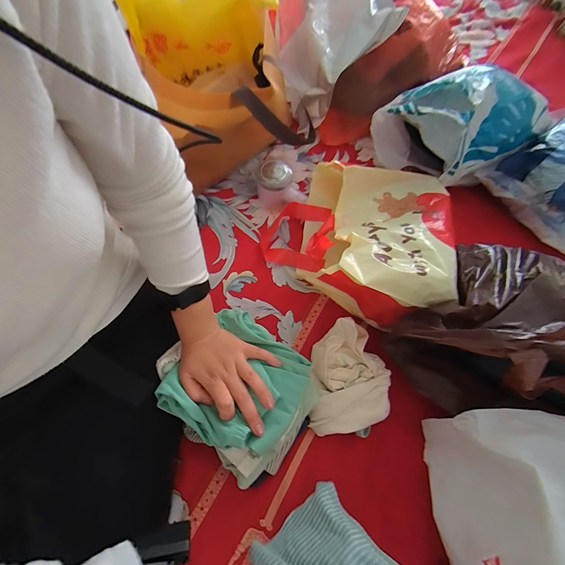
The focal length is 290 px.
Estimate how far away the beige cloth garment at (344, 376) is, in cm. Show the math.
Edges: (349, 317), (349, 433)
True size ≈ 18.8 cm
Size in the image = 433 − 317 = 116 px
Depth = focal length × true size ÷ size in the image = 290 × 18.8 ÷ 116 = 47.0 cm
